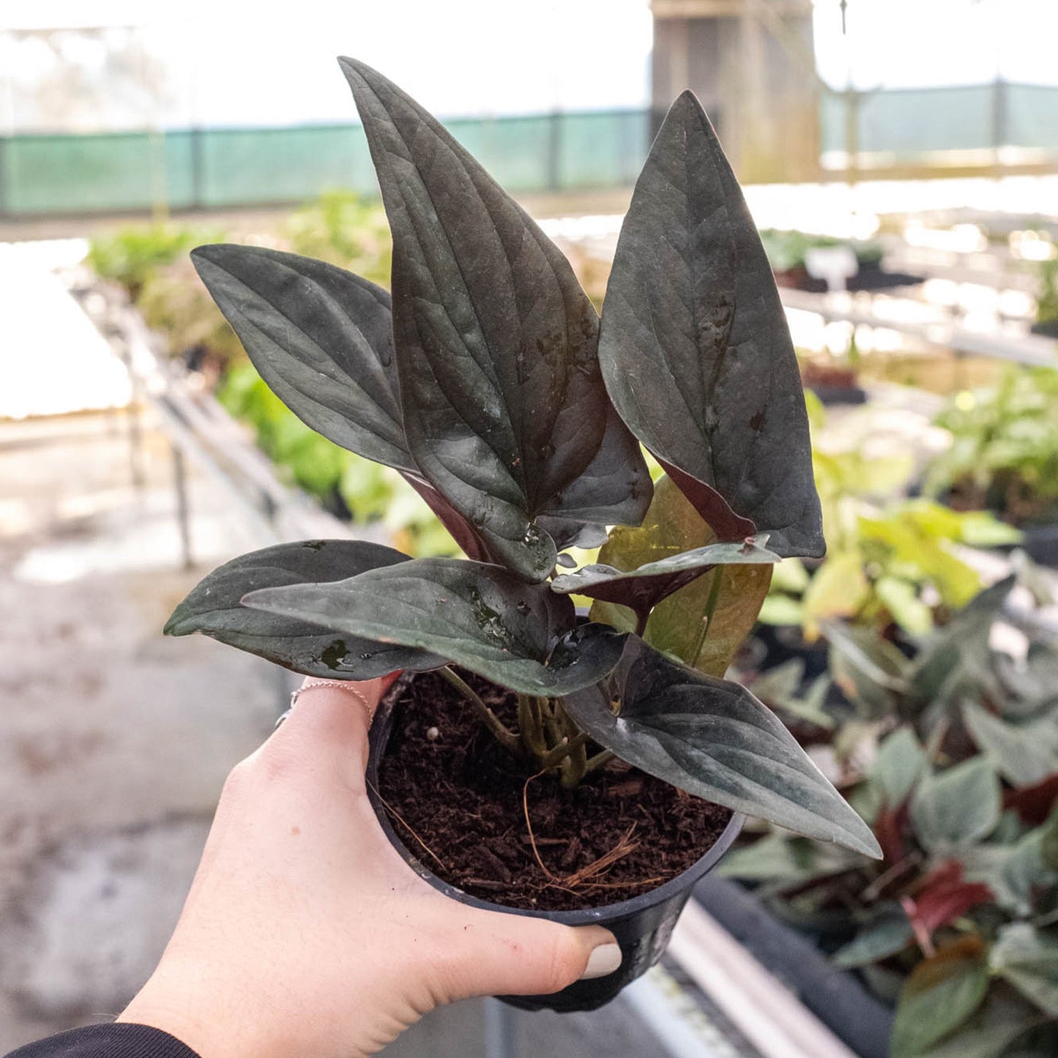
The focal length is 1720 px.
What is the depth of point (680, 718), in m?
0.425
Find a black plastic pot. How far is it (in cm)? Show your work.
Position in the image: (621, 918)
Endpoints: (367, 775), (662, 950)
Span in pixels = √((662 - 367)² + (950 - 775)²) = 343 px
Real span ≈ 9.7 cm
Distance from the camera = focal length × real span / span in pixels = 1720 × 9.7 / 343 = 48.6 cm
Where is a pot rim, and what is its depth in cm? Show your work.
Position in the image: (554, 917)
Endpoints: (370, 783), (678, 894)
Span in pixels = √((678 - 370)² + (894 - 783)²) = 327 px
Real span ≈ 9.0 cm
Distance from the camera = focal length × real span / span in pixels = 1720 × 9.0 / 327 = 47.3 cm
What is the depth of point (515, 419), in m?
0.432
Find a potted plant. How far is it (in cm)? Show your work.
Position in the image: (541, 497)
Endpoints: (375, 72), (636, 974)
Span in pixels = √((636 - 375)² + (974 - 72)²) = 939 px
Real span ≈ 23.6 cm
Distance from the camera = focal length × real span / span in pixels = 1720 × 23.6 / 939 = 43.2 cm
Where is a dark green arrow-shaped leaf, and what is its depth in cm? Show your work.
Position in the image: (489, 343)
Endpoints: (362, 64), (553, 567)
Span in pixels = √((553 - 362)² + (567 - 64)²) = 538 px
Real span ≈ 13.1 cm
Distance from the camera = focal length × real span / span in pixels = 1720 × 13.1 / 538 = 41.9 cm
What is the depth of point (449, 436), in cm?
41.8
